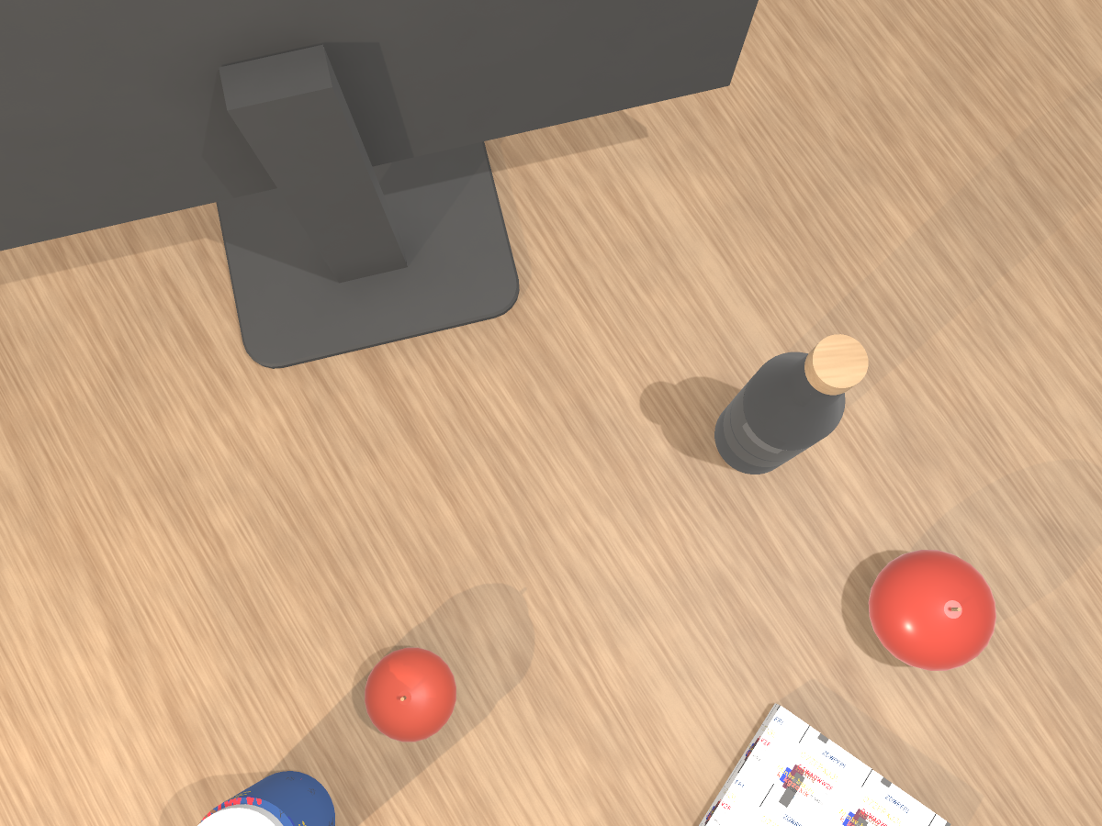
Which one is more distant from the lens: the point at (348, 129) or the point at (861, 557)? point at (861, 557)
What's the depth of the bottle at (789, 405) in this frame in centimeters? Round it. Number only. 58
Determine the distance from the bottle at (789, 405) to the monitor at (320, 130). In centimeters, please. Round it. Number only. 31
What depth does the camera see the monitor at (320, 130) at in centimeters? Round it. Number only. 54
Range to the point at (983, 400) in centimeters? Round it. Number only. 76
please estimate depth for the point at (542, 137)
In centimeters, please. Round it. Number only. 80
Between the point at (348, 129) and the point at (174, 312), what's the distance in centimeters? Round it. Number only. 30
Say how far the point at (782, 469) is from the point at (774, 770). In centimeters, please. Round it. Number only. 22
